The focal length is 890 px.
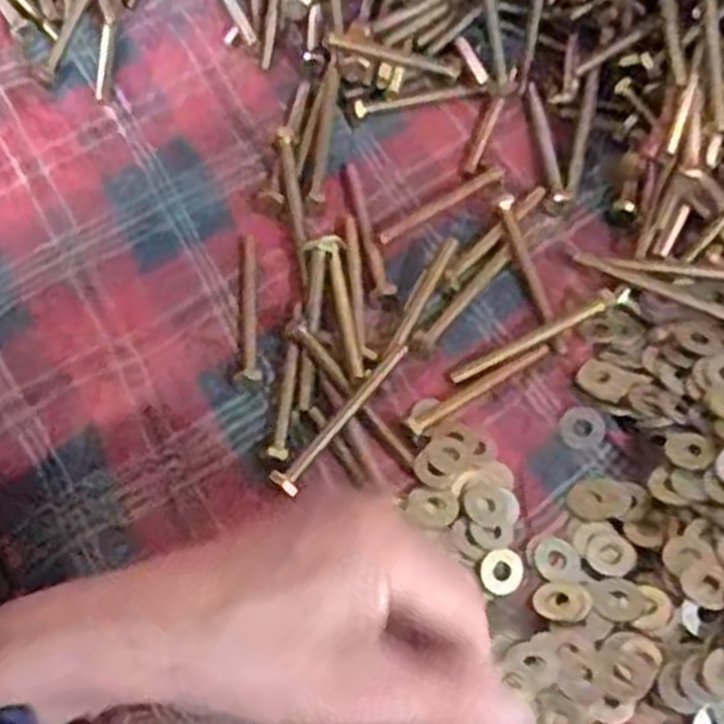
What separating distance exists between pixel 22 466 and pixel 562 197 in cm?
30.3

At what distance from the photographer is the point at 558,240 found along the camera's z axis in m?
0.487

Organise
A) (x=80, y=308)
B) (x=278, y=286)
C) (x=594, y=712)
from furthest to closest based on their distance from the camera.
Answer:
1. (x=278, y=286)
2. (x=80, y=308)
3. (x=594, y=712)

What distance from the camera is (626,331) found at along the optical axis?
0.463m

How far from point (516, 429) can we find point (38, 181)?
262 millimetres

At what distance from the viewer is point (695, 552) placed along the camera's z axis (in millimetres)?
378

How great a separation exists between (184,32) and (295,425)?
0.793 feet

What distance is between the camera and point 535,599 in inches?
15.08

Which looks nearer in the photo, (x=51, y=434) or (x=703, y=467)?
(x=51, y=434)

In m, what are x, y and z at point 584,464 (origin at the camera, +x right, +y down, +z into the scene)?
(0.096, 0.048, 0.422)

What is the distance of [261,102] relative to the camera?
505mm

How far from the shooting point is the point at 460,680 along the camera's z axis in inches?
10.40

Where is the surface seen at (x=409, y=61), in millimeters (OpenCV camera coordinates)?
(20, -154, 518)

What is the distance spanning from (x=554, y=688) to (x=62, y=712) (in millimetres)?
200

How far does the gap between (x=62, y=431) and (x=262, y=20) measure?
26.7 cm

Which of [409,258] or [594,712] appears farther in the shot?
[409,258]

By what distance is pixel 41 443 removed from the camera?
36.3cm

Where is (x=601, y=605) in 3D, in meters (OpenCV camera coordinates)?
(0.096, 0.102, 0.380)

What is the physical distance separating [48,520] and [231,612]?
143mm

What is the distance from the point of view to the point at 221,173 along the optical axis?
471 mm

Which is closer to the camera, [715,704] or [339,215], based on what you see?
[715,704]

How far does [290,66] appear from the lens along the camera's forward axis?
520mm

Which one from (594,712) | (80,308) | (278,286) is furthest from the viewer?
(278,286)
